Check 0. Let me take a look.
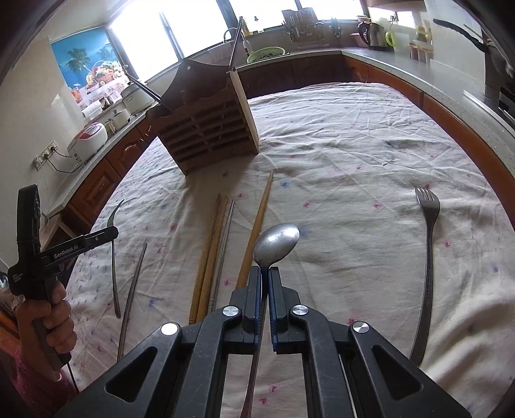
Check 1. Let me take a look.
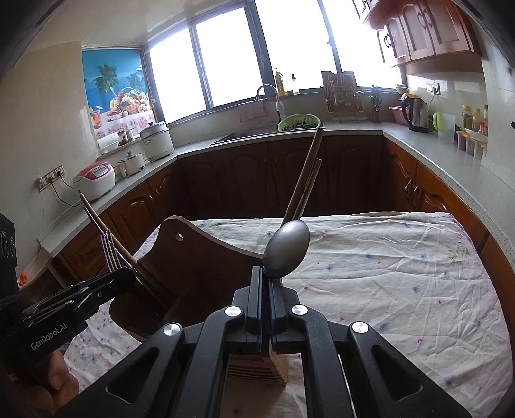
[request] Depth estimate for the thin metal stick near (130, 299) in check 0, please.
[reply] 19.5 centimetres.
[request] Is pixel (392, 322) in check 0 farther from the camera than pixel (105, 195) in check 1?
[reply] No.
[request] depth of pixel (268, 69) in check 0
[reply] 103.7 centimetres.
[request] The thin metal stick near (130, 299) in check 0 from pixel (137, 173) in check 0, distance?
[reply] 36.5 centimetres.
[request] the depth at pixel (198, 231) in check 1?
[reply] 13.7 centimetres.
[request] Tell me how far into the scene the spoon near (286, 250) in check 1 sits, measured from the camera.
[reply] 10.5 centimetres.
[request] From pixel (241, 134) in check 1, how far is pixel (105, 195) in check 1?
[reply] 115.8 centimetres.
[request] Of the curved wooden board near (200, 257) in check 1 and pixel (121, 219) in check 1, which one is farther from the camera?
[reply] Pixel (121, 219) in check 1.
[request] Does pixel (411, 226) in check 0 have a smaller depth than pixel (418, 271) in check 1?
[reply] Yes.
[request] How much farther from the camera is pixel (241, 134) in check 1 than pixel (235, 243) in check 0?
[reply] 134.7 centimetres.
